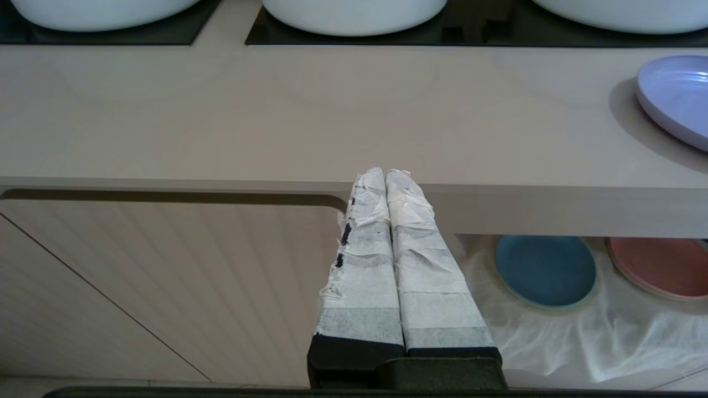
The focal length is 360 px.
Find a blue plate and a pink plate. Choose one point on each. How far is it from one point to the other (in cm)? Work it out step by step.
Blue plate: pixel (544, 263), depth ≈ 73.1 cm
Pink plate: pixel (662, 264), depth ≈ 71.5 cm
Offset across the image ≈ 22.9 cm
Depth offset = 73.1 - 71.5 = 1.6 cm
Distance = √(offset across the image² + depth offset²) = √(22.9² + 1.6²) = 23.0 cm
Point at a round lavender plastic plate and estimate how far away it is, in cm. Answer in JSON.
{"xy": [672, 79], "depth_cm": 44.3}
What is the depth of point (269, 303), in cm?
55.1
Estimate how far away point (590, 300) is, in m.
0.674
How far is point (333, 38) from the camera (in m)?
0.519
